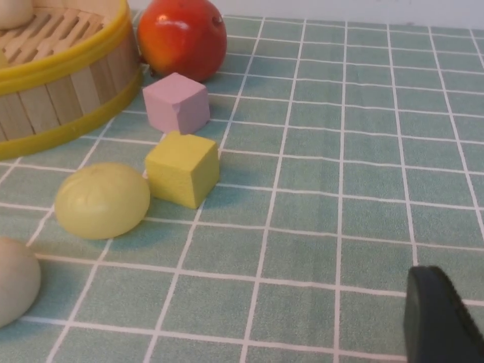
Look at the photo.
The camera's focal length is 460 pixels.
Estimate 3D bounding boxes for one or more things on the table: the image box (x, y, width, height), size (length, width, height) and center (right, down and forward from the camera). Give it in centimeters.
yellow cube: [145, 132, 75, 77]; [3.7, 3.5, 3.5]; [-3.8, -0.5, 31.8] cm

